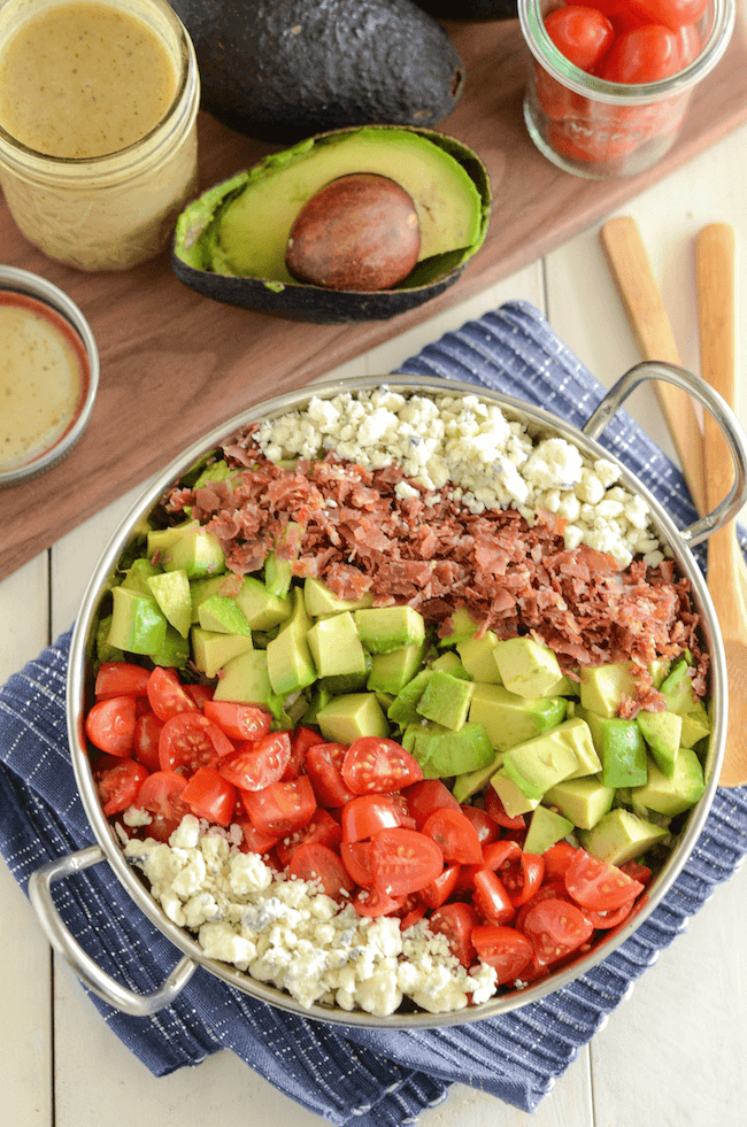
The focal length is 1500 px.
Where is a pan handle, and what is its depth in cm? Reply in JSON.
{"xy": [77, 951], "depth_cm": 50.5}
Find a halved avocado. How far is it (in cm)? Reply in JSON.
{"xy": [282, 187], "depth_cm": 57.4}
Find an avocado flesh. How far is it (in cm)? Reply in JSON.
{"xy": [326, 163], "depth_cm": 57.1}
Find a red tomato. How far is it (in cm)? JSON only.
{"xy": [378, 766], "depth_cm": 51.5}
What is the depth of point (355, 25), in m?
0.569
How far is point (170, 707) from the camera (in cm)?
52.4
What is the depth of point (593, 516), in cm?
54.4
